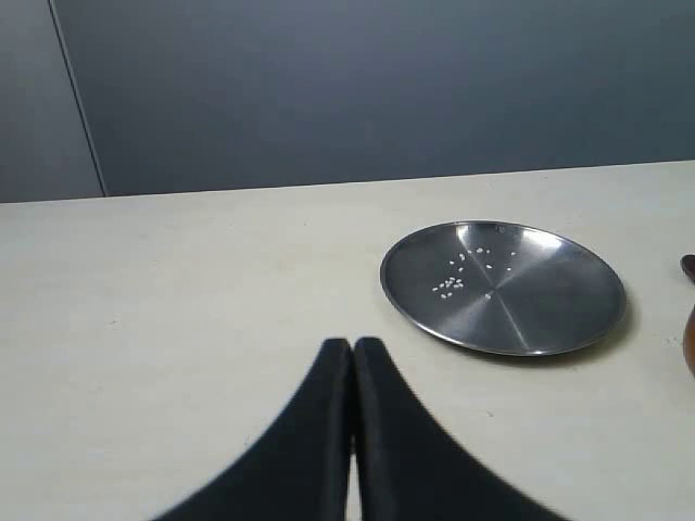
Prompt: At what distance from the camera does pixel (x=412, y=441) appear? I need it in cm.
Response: 7.6

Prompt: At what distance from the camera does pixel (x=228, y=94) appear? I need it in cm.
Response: 93.1

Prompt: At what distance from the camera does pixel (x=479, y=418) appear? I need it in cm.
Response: 35.3

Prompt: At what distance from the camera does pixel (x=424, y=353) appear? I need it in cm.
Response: 40.9

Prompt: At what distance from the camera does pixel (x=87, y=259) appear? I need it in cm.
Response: 54.4

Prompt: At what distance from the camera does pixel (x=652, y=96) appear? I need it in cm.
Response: 99.9

